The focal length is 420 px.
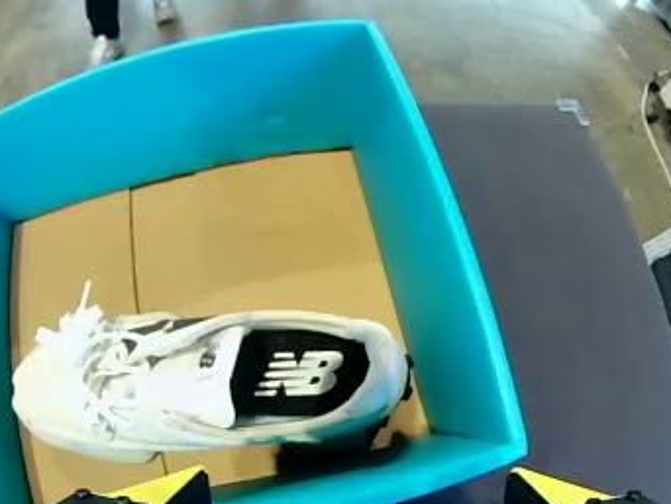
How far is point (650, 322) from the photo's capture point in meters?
0.35

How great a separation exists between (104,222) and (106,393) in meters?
0.19

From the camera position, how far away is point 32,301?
12.12 inches

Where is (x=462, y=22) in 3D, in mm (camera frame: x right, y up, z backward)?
(584, 1156, -1744)

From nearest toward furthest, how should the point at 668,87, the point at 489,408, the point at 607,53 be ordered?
1. the point at 489,408
2. the point at 668,87
3. the point at 607,53

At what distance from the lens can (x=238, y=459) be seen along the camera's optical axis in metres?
0.28

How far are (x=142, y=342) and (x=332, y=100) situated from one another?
0.23 m

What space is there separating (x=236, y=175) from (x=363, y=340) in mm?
225

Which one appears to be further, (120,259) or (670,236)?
(670,236)

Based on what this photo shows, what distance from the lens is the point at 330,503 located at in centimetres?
15.3

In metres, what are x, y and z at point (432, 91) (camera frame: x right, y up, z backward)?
(0.365, 0.644, -1.513)

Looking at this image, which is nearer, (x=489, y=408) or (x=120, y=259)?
(x=489, y=408)

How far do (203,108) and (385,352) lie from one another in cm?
23.6

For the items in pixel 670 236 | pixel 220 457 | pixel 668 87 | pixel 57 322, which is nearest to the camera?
pixel 220 457

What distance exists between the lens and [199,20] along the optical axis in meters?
1.61

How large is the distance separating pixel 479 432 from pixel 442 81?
1.60m

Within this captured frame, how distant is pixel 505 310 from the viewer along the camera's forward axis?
34.3cm

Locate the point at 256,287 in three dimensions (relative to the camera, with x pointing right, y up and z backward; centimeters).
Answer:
(-6.4, -2.8, -33.0)

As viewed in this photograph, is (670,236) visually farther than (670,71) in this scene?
No

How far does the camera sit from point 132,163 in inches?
12.96

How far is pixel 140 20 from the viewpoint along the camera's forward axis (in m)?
1.61

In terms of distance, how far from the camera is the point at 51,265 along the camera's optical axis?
32.2 cm

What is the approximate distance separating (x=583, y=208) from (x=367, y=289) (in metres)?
0.27
